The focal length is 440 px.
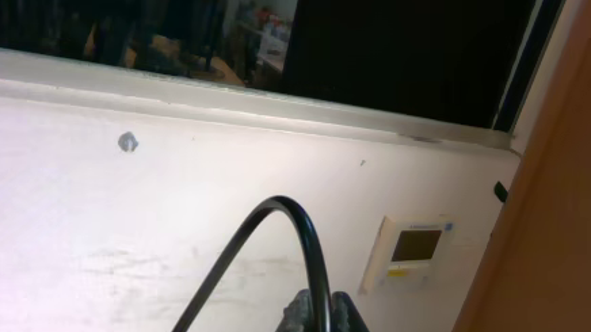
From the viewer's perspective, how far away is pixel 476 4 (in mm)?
591

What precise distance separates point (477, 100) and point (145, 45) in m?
0.486

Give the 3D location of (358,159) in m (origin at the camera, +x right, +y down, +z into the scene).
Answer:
(0.081, -0.009, 0.557)

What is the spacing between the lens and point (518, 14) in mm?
626

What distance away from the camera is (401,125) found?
1.994ft

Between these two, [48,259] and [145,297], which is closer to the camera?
[48,259]

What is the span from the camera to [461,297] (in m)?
0.762

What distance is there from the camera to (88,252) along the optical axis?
0.471 m

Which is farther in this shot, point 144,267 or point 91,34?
point 144,267

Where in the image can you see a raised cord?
(290, 213)

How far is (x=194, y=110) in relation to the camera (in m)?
0.462

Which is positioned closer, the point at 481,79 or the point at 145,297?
the point at 145,297

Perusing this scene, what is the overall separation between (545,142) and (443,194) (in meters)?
0.190

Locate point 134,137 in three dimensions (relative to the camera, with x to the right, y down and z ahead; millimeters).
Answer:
(-156, -28, 441)

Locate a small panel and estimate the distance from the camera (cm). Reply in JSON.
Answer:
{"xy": [416, 245], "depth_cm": 64.8}

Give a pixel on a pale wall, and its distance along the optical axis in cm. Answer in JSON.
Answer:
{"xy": [100, 220], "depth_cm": 46.2}

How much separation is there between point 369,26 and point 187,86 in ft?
0.775

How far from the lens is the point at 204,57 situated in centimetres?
48.8

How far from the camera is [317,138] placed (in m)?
0.522

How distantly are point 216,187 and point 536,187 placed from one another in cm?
50.4
